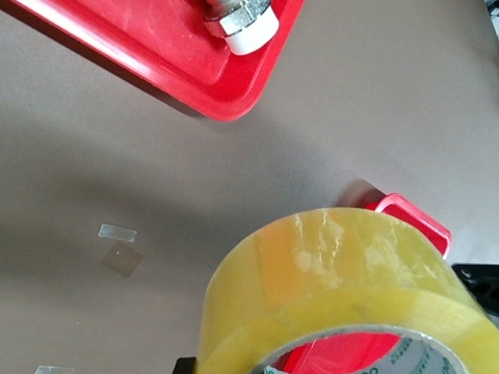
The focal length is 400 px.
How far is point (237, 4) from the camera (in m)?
0.266
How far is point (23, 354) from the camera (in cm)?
31.6
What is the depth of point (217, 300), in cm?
14.1
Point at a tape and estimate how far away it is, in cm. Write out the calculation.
Position in the image: (321, 273)
Edge pixels: (199, 353), (477, 305)
Size in pixels = √((477 − 199)² + (353 − 305)²) = 282 px
Actual size ≈ 8.7 cm
Distance = focal length × actual size / size in pixels = 400 × 8.7 / 282 = 12.3 cm
